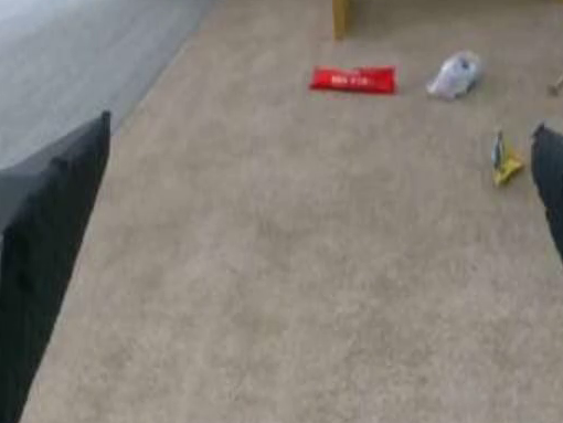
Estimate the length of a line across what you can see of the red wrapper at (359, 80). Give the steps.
Actual size ≈ 20.9 cm
Endpoints: (312, 80), (395, 80)
Size in pixels = 395 - 312 = 83 px
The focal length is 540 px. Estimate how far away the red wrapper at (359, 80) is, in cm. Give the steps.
Depth = focal length × actual size / size in pixels = 540 × 20.9 / 83 = 136.0 cm
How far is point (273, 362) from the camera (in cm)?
74.1
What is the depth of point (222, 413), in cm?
69.1
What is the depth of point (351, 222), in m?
0.951
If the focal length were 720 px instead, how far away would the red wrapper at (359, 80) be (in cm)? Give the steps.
Depth = focal length × actual size / size in pixels = 720 × 20.9 / 83 = 181.3 cm
